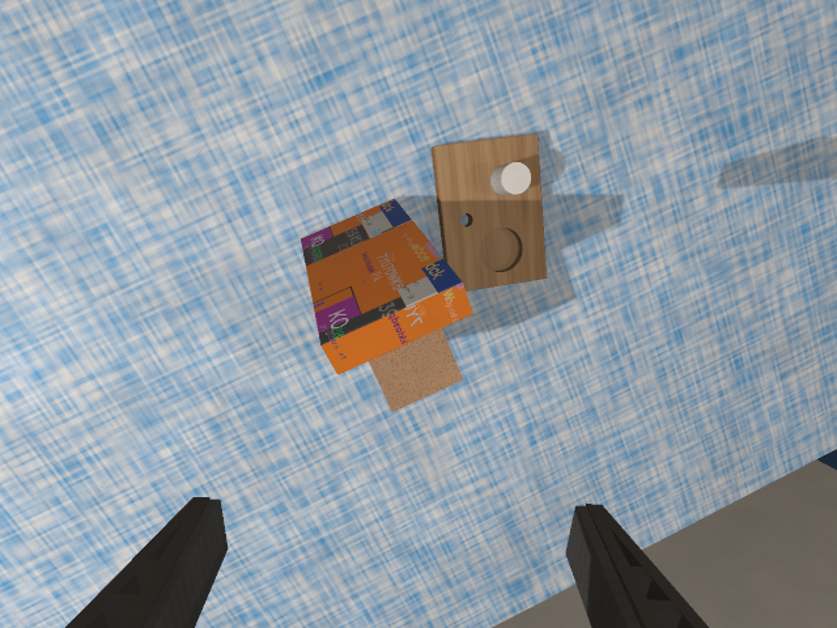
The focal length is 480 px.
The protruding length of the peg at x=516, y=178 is 0.9 in.
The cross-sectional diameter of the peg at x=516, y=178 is 0.8 in.
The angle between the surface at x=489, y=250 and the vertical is 90°.
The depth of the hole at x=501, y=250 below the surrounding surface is 0.3 in.
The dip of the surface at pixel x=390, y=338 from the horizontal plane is 19°.
